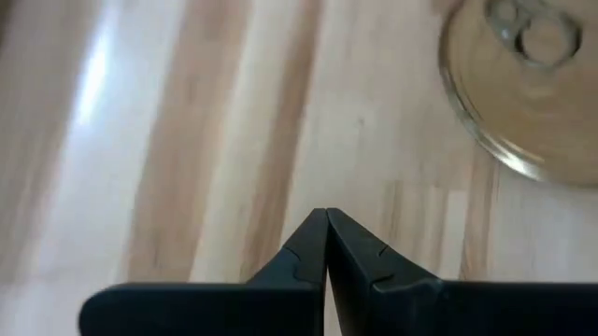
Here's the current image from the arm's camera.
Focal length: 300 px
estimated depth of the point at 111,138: 180mm
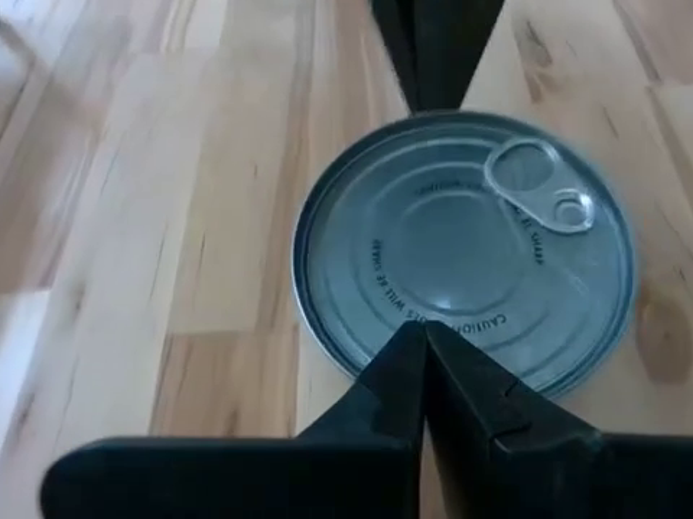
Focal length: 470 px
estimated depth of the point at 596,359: 96mm
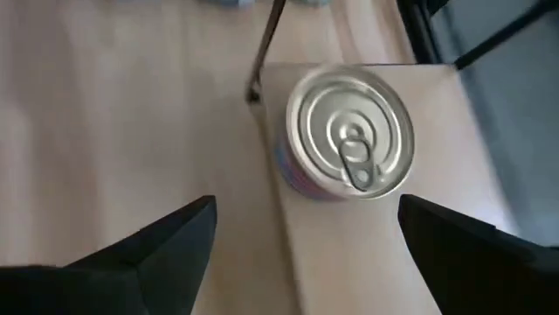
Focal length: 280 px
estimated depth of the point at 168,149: 225mm
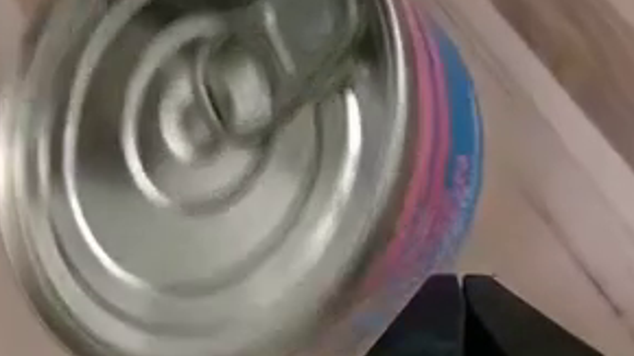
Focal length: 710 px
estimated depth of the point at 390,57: 100mm
